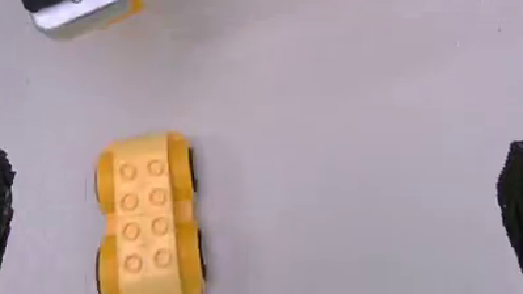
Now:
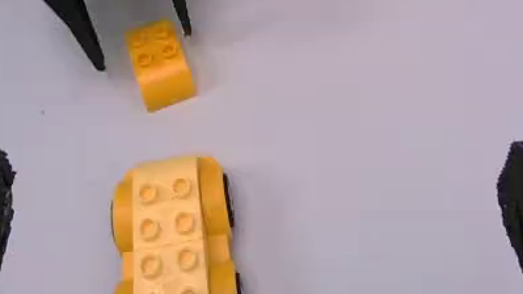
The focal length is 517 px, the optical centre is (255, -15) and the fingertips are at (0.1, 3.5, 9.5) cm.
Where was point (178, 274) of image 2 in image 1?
[152, 237]
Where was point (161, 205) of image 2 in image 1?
[139, 181]
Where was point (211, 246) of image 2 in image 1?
[178, 210]
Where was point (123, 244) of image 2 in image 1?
[107, 206]
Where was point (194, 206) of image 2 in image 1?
[165, 182]
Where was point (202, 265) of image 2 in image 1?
[171, 230]
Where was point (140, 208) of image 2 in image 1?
[121, 182]
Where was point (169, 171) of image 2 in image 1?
[145, 153]
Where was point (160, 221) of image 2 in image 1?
[138, 194]
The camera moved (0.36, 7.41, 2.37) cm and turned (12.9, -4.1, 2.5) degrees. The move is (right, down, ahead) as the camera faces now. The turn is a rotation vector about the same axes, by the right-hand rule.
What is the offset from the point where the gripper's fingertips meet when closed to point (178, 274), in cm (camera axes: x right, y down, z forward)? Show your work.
Match in image 1: (152, 237)
Lens distortion: small
Corrected for the turn = (152, 237) rotated by (-12.9, 4.1, -2.5) degrees = (193, 402)
Shift in y = 402 - 274 = 128 px
Pixels from centre = 402 - (-15) = 417 px
Depth = (focal length · move down - pixels from centre · move ahead) / shift = (517 · 7.41 - 417 · 2.37) / 128 = (3830.97 - 988.29) / 128 = 2842.68 / 128 = 22.2 cm
Right of the camera = (x - centre x) · depth / focal length = (178 - 255) · 22.2 / 517 = -3.3 cm
Down from the camera = (y - centre y) · depth / focal length = (274 - (-15)) · 22.2 / 517 = 12.4 cm
Offset = (right, down, depth) - fingertips = (-3.3, 12.4, 22.2) - (0.1, 3.5, 9.5) = (-3.4, 8.9, 12.7) cm
Between the fingers? no
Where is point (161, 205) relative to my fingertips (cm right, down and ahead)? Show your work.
Match in image 1: (139, 181)
Lens distortion: small
Corrected for the turn = (139, 181) rotated by (-12.9, 4.1, -2.5) degrees = (178, 330)
Shift in y = 330 - 205 = 125 px
Pixels from centre = 330 - (-15) = 345 px
Depth = (focal length · move down - pixels from centre · move ahead) / shift = (517 · 7.41 - 345 · 2.37) / 125 = (3830.97 - 817.65) / 125 = 3013.32 / 125 = 24.1 cm
Right of the camera = (x - centre x) · depth / focal length = (161 - 255) · 24.1 / 517 = -4.4 cm
Down from the camera = (y - centre y) · depth / focal length = (205 - (-15)) · 24.1 / 517 = 10.3 cm
Offset = (right, down, depth) - fingertips = (-4.4, 10.3, 24.1) - (0.1, 3.5, 9.5) = (-4.5, 6.8, 14.6) cm
Between the fingers? no
